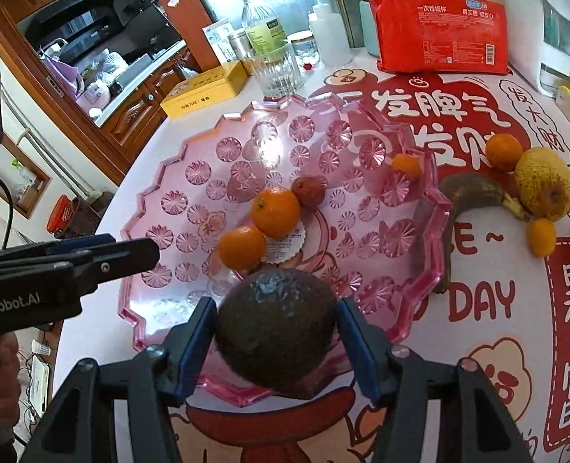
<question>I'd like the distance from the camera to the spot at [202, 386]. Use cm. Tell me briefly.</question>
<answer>11.7 centimetres, roughly.</answer>
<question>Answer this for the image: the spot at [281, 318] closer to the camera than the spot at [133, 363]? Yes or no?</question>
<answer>no</answer>
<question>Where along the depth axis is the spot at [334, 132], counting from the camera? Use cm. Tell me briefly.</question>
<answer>Depth: 22.8 centimetres.</answer>
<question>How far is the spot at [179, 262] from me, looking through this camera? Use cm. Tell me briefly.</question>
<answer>Somewhere near 22.8 centimetres.</answer>
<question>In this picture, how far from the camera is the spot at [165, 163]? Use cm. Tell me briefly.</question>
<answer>25.4 centimetres, roughly.</answer>
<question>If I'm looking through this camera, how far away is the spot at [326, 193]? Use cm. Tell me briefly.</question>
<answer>Roughly 23.8 centimetres from the viewpoint.</answer>
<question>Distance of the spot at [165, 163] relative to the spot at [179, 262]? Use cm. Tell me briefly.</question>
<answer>It's about 11.6 centimetres.</answer>
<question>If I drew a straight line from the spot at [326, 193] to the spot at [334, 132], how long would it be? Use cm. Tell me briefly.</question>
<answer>roughly 6.2 centimetres</answer>
